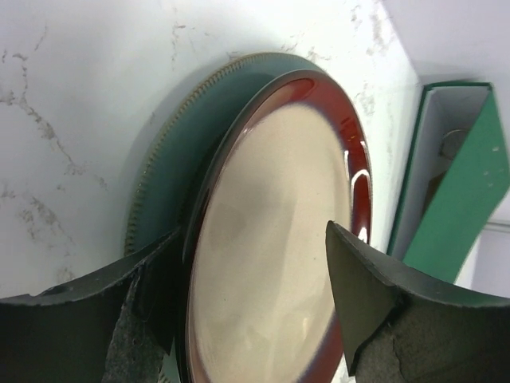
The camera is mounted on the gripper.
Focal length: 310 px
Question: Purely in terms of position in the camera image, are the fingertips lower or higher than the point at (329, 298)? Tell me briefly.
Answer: In the camera image, the fingertips appear higher than the point at (329, 298).

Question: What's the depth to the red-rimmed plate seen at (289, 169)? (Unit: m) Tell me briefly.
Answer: The red-rimmed plate sits about 0.209 m away.

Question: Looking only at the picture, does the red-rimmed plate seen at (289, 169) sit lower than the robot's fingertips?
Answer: No.

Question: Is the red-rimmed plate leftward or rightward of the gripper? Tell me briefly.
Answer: Looks like right.

